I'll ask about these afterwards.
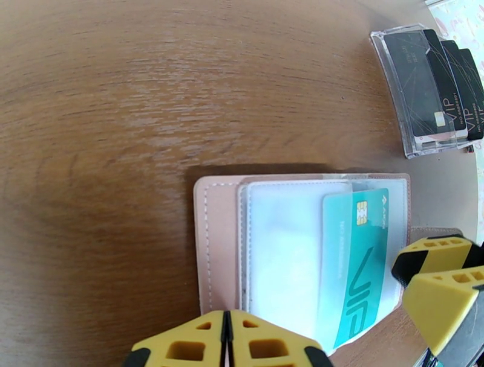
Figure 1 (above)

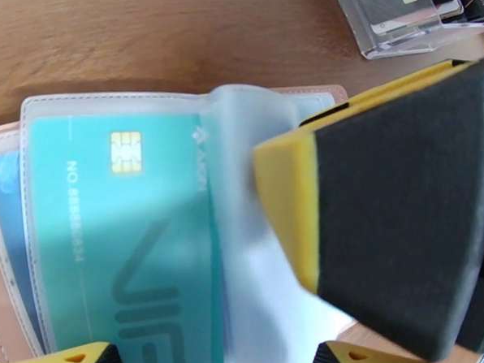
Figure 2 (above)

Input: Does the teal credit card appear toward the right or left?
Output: left
